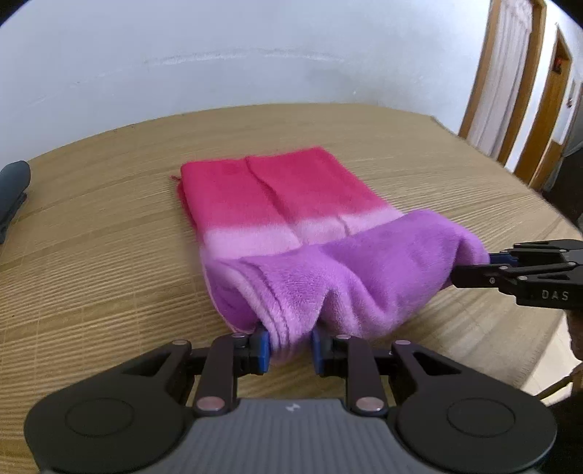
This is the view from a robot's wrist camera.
Q: Now determine: the spot at pixel (x=240, y=53) or the spot at pixel (x=71, y=164), which is farther from the camera? Return JSON.
A: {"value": "spot at pixel (x=240, y=53)"}
Q: How much extra distance from the camera does the spot at pixel (x=394, y=73) have compared with the spot at pixel (x=202, y=279) (centimeters)? Return JSON.
A: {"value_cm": 45.3}
Q: Where along the depth axis is the spot at pixel (x=211, y=174), counting from the camera (centimeters)? Return JSON.
A: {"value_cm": 37.4}
Q: Tell me the distance between the spot at pixel (x=310, y=109) and the spot at pixel (x=240, y=53). Give it in centimeters. Return JSON.
A: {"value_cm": 25.9}
Q: Need to know if the spot at pixel (x=391, y=110) is further from the camera than the spot at pixel (x=310, y=109). Return JSON.
A: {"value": true}
